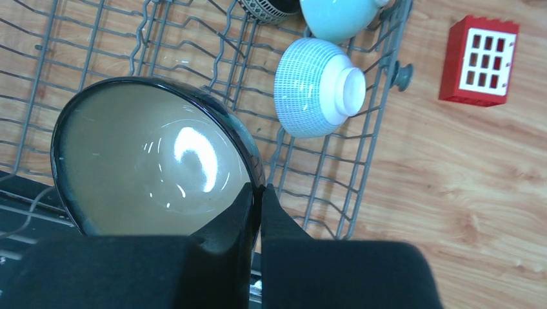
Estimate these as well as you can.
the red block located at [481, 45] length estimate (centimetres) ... 10.1
